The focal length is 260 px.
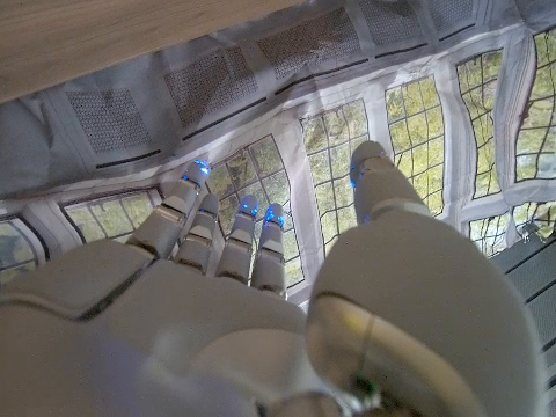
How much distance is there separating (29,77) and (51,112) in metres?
0.07

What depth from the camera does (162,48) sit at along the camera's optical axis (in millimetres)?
476

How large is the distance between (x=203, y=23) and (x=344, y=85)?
0.987ft

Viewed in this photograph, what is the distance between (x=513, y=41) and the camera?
75.0 cm

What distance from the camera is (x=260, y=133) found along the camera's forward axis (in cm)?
52.5

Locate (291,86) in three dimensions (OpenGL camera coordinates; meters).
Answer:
(0.024, 0.228, -0.534)

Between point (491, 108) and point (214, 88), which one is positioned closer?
point (214, 88)

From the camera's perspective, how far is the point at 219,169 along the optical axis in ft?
1.74

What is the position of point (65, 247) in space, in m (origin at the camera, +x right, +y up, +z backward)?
(-0.405, -0.068, -0.449)

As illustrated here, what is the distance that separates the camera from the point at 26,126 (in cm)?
41.9

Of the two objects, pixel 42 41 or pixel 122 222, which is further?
pixel 122 222

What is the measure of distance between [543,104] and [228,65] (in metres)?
0.89

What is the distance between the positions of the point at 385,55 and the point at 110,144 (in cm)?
60.8

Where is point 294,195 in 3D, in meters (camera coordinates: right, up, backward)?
(0.033, 0.026, -0.559)

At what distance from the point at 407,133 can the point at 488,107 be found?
332 mm

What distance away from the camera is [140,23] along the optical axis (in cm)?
36.9

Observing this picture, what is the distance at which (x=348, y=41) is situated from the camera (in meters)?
0.57

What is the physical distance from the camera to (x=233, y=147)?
0.53m

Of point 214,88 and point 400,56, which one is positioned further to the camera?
point 400,56

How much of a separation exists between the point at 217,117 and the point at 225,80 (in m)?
0.07

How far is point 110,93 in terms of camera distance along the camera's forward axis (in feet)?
1.53

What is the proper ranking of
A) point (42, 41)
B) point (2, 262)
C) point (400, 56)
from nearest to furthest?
point (42, 41) → point (2, 262) → point (400, 56)

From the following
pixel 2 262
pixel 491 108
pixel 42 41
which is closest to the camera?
pixel 42 41
